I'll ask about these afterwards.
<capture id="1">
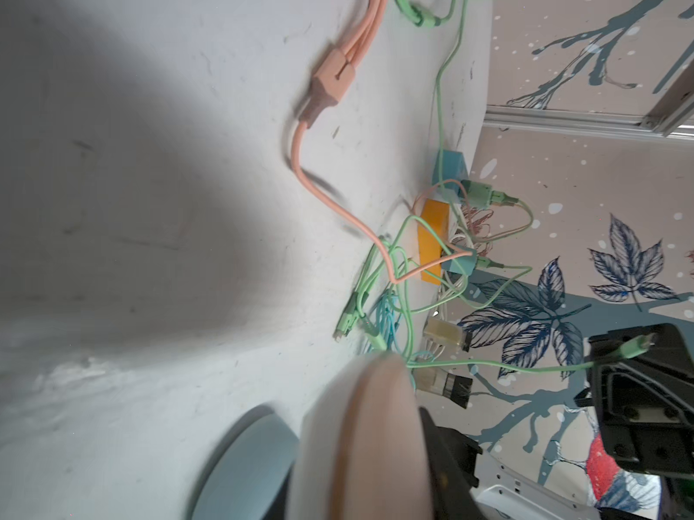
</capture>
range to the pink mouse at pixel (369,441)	2.5 inches.
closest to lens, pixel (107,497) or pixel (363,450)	Pixel (363,450).
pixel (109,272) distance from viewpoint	3.2 inches.
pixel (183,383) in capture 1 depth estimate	4.4 inches.
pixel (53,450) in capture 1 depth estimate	3.2 inches.
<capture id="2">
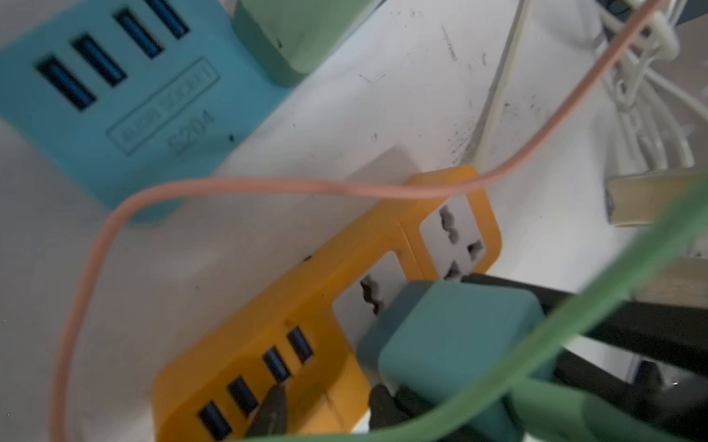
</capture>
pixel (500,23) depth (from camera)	9.1 inches.
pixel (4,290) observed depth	3.2 inches.
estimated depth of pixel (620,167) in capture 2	13.2 inches.
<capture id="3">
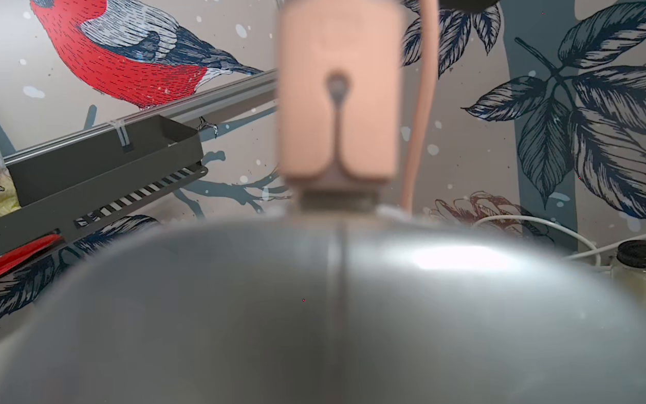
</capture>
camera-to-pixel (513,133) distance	24.8 inches.
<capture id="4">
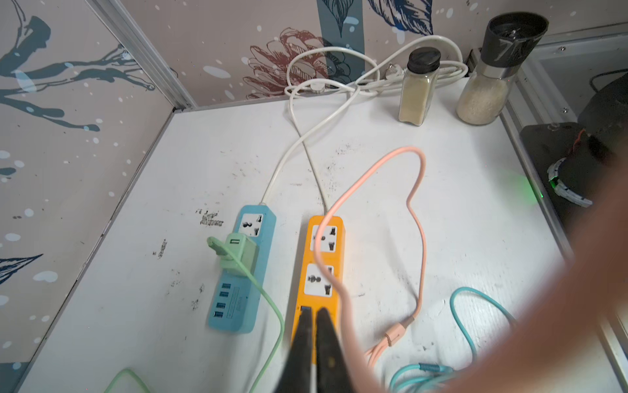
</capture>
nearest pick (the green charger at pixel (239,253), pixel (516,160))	The green charger at pixel (239,253).
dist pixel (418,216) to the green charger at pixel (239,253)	9.6 inches.
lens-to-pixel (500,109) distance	13.6 inches.
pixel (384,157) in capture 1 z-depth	8.9 inches.
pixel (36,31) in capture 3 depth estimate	19.1 inches.
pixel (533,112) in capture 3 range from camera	23.5 inches.
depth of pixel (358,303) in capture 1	9.3 inches.
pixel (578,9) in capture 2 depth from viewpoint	11.9 inches.
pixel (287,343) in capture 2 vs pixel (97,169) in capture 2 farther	Pixel (287,343) in capture 2.
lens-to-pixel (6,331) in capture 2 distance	3.2 inches.
